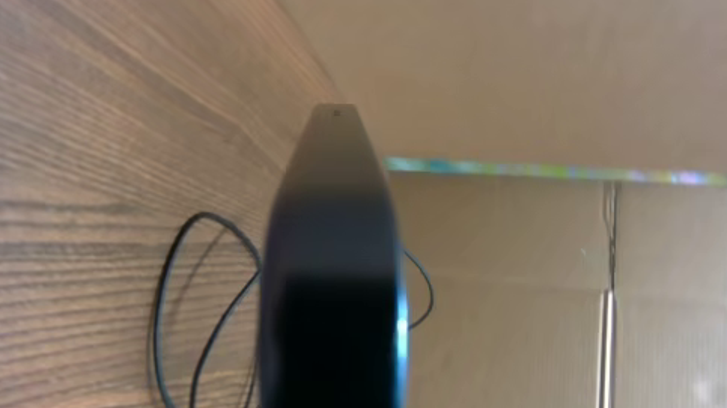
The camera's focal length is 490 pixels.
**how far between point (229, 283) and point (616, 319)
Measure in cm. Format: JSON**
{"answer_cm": 78.5}

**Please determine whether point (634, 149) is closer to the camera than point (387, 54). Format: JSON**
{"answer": false}

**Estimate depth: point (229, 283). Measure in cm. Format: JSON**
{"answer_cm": 44.1}

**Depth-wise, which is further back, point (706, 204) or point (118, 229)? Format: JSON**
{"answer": "point (706, 204)"}

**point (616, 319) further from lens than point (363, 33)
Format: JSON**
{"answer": true}

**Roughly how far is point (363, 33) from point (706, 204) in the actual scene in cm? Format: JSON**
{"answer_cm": 76.1}

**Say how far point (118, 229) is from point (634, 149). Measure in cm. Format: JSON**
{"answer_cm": 82.4}

